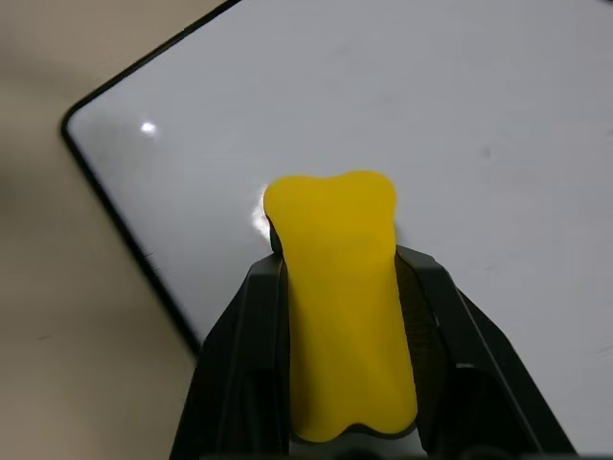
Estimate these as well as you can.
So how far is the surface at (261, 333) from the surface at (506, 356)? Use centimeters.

4.2 cm

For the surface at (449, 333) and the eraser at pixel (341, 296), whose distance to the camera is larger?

The eraser at pixel (341, 296)

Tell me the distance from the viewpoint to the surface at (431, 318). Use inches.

2.7 in

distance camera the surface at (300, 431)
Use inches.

3.2 in

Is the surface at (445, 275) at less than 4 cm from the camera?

No

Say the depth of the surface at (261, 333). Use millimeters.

66 mm

